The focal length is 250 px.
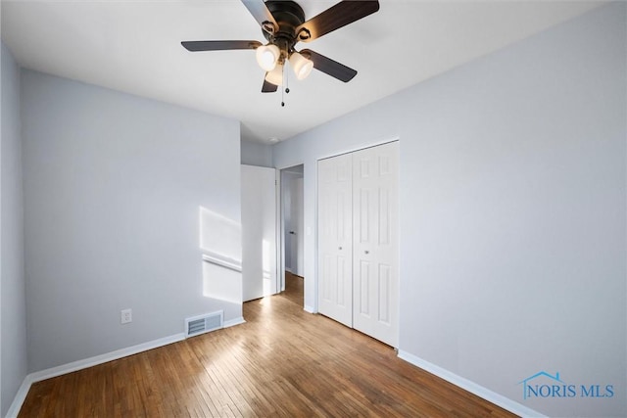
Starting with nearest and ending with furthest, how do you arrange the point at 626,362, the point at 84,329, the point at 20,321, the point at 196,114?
the point at 626,362, the point at 20,321, the point at 84,329, the point at 196,114

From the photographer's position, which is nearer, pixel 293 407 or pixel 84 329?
pixel 293 407

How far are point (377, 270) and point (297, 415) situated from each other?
147 cm

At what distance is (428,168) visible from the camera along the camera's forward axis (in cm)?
220

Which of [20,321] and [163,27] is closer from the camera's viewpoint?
[163,27]

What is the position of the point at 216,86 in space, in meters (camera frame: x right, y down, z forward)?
(-0.89, -1.11, 2.29)

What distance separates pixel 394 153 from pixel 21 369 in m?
3.49

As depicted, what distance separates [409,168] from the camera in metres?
2.34

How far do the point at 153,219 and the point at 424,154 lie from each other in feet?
8.82

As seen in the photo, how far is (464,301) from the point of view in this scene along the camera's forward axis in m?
1.97

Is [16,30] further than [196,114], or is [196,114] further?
[196,114]

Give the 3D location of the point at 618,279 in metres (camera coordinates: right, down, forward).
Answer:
(1.67, 0.39, 1.38)

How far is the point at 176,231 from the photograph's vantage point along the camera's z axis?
105 inches

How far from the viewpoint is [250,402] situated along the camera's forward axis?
1776 mm

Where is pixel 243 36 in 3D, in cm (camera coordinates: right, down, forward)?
(-46, -113, 164)

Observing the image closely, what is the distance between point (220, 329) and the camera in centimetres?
291

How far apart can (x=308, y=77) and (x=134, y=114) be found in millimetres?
1739

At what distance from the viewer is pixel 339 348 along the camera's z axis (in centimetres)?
250

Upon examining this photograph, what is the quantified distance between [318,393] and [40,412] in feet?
6.20

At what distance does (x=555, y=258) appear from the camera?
5.14 ft

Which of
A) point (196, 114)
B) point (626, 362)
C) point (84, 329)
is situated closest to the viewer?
point (626, 362)

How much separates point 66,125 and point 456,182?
3.30 metres

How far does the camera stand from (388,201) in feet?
8.41
